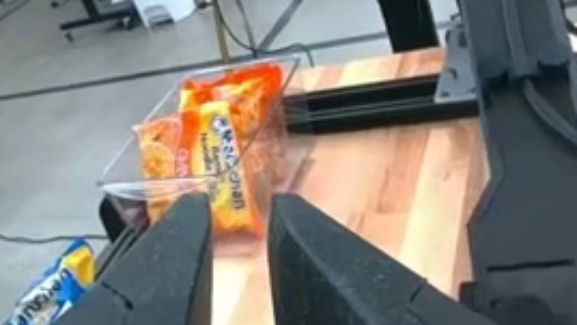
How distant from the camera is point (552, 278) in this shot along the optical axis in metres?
0.289

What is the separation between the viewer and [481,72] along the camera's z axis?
1.091ft

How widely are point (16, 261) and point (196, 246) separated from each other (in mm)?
2697

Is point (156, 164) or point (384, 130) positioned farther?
point (384, 130)

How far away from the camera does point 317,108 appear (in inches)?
33.86

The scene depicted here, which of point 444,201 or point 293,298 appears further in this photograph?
point 444,201

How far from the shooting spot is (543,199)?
305 millimetres

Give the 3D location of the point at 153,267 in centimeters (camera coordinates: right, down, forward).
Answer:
(-1.5, 1.2, 7.8)

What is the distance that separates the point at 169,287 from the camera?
2.88 inches

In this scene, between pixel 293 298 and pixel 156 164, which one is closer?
pixel 293 298

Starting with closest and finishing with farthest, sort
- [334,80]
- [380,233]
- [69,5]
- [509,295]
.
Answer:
[509,295], [380,233], [334,80], [69,5]

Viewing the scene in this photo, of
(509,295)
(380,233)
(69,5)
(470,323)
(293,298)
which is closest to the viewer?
(470,323)

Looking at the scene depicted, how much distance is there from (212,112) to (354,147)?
0.555 feet

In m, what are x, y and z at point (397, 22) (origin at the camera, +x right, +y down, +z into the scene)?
(0.174, -0.233, 1.177)

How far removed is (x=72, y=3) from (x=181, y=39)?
1952 millimetres

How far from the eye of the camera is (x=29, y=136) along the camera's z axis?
3578mm

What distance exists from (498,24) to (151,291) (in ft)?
0.983

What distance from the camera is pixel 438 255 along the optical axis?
0.605 metres

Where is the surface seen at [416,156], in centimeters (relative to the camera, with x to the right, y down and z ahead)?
(12.5, -0.8, 73.4)

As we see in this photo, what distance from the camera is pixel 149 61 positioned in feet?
13.085

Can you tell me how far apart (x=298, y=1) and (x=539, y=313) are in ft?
12.018

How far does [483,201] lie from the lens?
1.033 feet

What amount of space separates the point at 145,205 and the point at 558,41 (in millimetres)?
438
